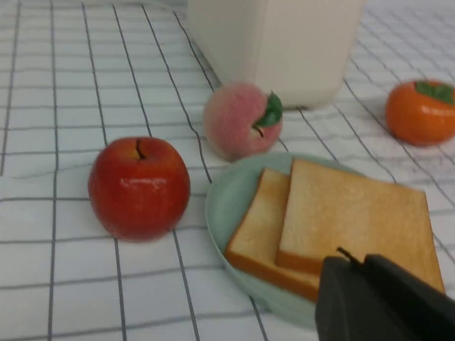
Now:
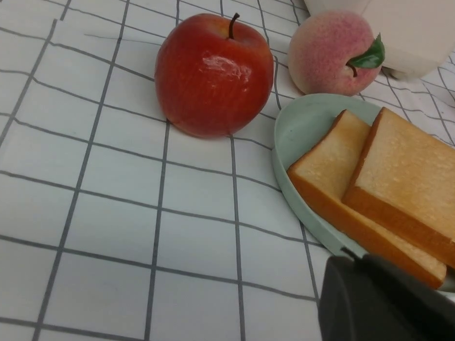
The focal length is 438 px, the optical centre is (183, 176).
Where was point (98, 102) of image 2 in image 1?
[50, 240]
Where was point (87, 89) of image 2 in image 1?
[39, 232]
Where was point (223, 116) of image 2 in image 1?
[156, 225]
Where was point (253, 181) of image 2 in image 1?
[200, 268]
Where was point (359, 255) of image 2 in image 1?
[304, 304]
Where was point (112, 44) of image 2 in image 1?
[50, 179]
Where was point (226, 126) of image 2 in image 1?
[163, 226]
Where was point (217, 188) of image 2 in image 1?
[169, 287]
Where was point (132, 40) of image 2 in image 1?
[67, 167]
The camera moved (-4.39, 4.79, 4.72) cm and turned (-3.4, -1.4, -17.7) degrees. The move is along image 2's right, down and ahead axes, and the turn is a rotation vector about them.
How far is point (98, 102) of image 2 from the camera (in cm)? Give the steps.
Match in image 1: (50, 240)
Lens distortion: small
Corrected for the turn = (50, 240) rotated by (3.4, 1.4, 17.7) degrees = (53, 172)
Disparity in y = 172 − 102 = 70 px
Pixels from centre = 172 − 176 = -4 px
Depth = (focal length × move down − pixels from centre × move ahead) / disparity = (438 × 4.79 − (-4) × 4.72) / 70 = (2098.02 − (-18.88)) / 70 = 2116.9 / 70 = 30.2 cm
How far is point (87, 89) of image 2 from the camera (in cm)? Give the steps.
Match in image 1: (39, 232)
Lens distortion: small
Corrected for the turn = (39, 232) rotated by (3.4, 1.4, 17.7) degrees = (45, 162)
Disparity in y = 162 − 89 = 73 px
Pixels from centre = 162 − 176 = -14 px
Depth = (focal length × move down − pixels from centre × move ahead) / disparity = (438 × 4.79 − (-14) × 4.72) / 73 = (2098.02 − (-66.08)) / 73 = 2164.1 / 73 = 29.6 cm
